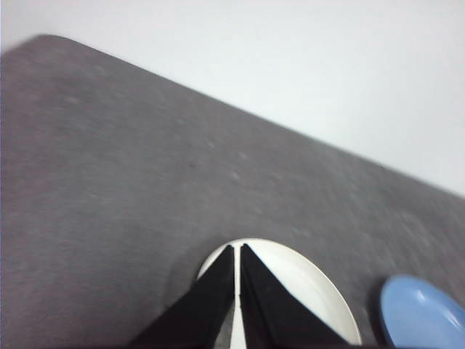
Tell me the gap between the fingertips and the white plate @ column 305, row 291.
33.1cm

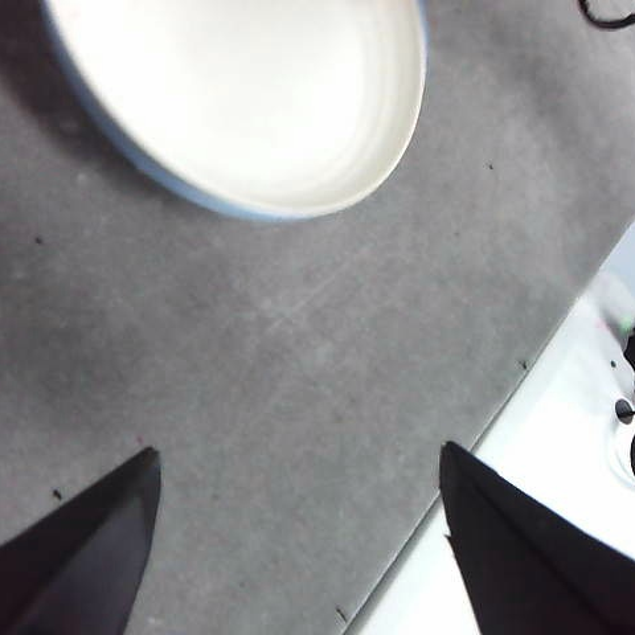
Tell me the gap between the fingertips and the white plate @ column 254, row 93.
28.3cm

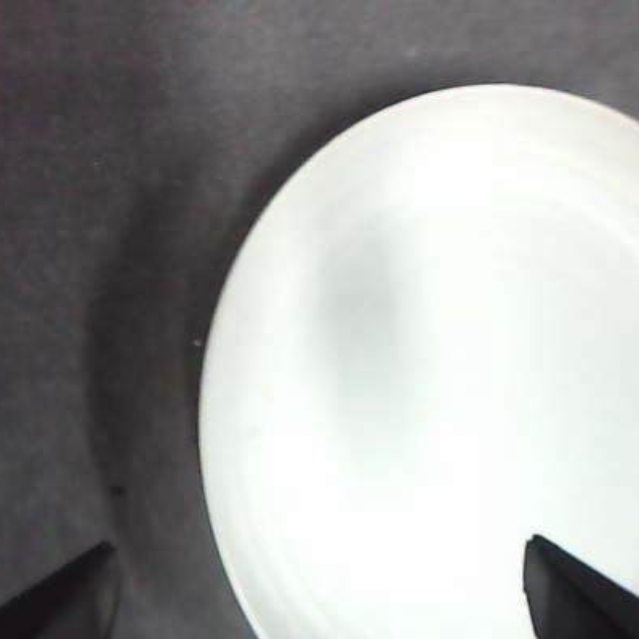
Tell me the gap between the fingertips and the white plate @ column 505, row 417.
12.6cm

